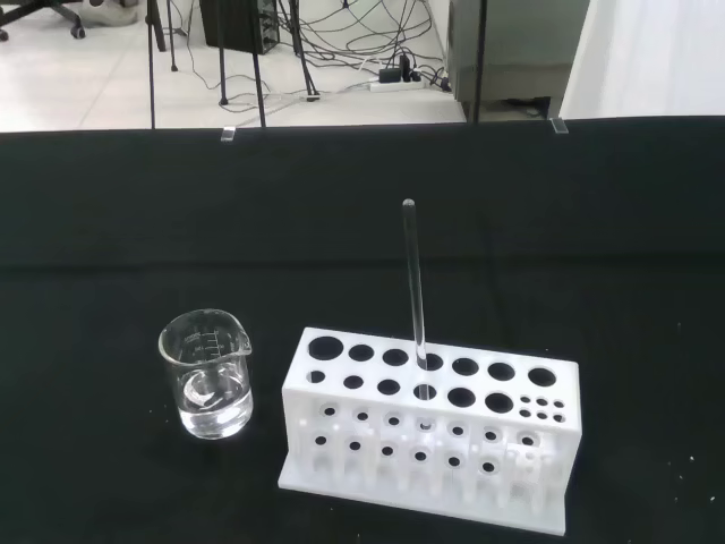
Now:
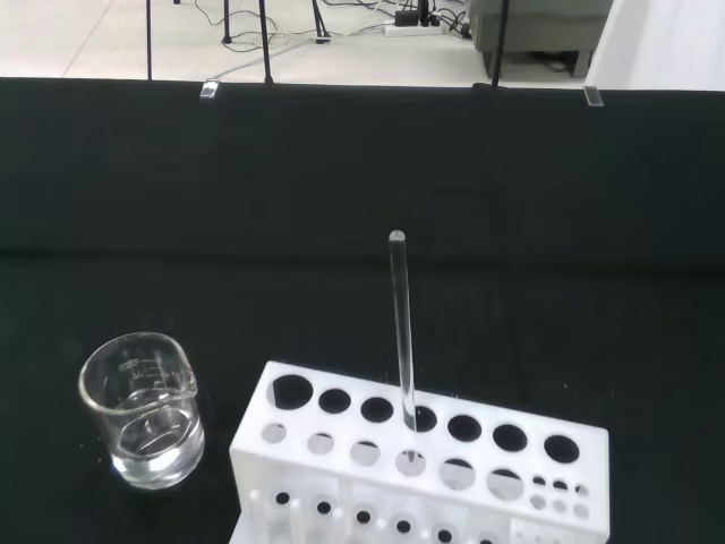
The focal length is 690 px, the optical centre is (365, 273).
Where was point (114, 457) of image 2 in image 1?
[183, 413]
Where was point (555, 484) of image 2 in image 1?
[538, 401]
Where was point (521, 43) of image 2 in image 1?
[497, 92]
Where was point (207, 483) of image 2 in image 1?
[257, 433]
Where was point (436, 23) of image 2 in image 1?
[417, 78]
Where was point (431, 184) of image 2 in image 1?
[424, 200]
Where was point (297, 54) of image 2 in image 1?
[290, 112]
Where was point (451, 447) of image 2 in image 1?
[455, 379]
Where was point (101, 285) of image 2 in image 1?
[153, 290]
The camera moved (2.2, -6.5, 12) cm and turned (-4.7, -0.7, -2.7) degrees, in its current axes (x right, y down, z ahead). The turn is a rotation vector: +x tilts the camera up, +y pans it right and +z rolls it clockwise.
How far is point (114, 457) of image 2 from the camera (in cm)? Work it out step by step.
In image 1: (183, 413)
Lens distortion: small
Corrected for the turn = (183, 413) rotated by (4.7, 0.7, 2.7) degrees = (189, 346)
Parallax in y = 346 - 457 = -111 px
Pixels from centre = 346 - 273 = 73 px
Depth = (focal length · move down - pixels from centre · move ahead) / parallax = (690 · (-6.5) - 73 · 12) / (-111) = (-4485 - 876) / (-111) = -5361 / (-111) = 48.3 cm
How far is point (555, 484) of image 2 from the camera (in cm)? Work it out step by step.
In image 1: (538, 401)
Lens distortion: small
Corrected for the turn = (538, 401) rotated by (4.7, 0.7, 2.7) degrees = (540, 352)
Parallax in y = 352 - 484 = -132 px
Pixels from centre = 352 - 273 = 79 px
Depth = (focal length · move down - pixels from centre · move ahead) / parallax = (690 · (-6.5) - 79 · 12) / (-132) = (-4485 - 948) / (-132) = -5433 / (-132) = 41.2 cm
